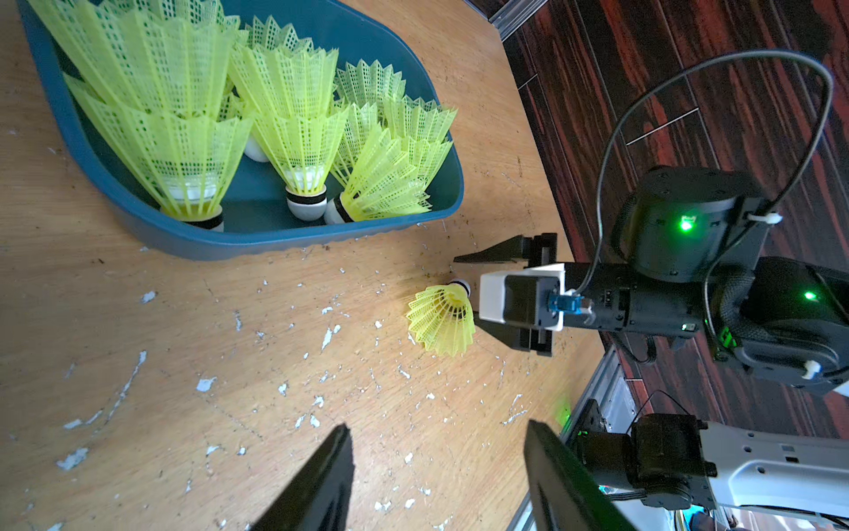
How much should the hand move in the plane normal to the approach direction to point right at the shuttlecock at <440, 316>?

9 millimetres right, then 89 millimetres down.

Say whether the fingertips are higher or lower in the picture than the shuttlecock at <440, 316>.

Lower.

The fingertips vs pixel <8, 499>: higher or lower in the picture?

Higher.

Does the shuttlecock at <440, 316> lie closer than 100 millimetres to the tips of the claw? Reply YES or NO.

NO.

